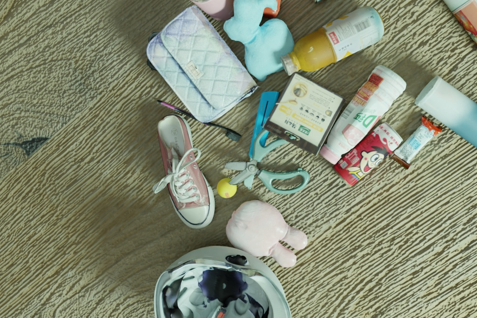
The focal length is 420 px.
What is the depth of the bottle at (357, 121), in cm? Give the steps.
Edges: (394, 72), (327, 161)
True size across the view ~ 20.7 cm
Size in pixels = sqrt((394 - 327)**2 + (161 - 72)**2) = 111 px
Distance from the camera = focal length * true size / size in pixels = 420 * 20.7 / 111 = 78.3 cm
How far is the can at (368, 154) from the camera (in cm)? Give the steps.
Edges: (341, 177), (395, 130)
True size across the view ~ 13.5 cm
Size in pixels = sqrt((395 - 341)**2 + (177 - 130)**2) = 72 px
Distance from the camera = focal length * true size / size in pixels = 420 * 13.5 / 72 = 78.8 cm
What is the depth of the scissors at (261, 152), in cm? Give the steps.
Edges: (225, 168), (301, 168)
True size across the view ~ 14.8 cm
Size in pixels = 301 - 225 = 76 px
Distance from the camera = focal length * true size / size in pixels = 420 * 14.8 / 76 = 81.8 cm
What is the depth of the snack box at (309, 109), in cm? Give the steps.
Edges: (319, 85), (289, 142)
True size across the view ~ 12.1 cm
Size in pixels = sqrt((319 - 289)**2 + (142 - 85)**2) = 64 px
Distance from the camera = focal length * true size / size in pixels = 420 * 12.1 / 64 = 79.4 cm
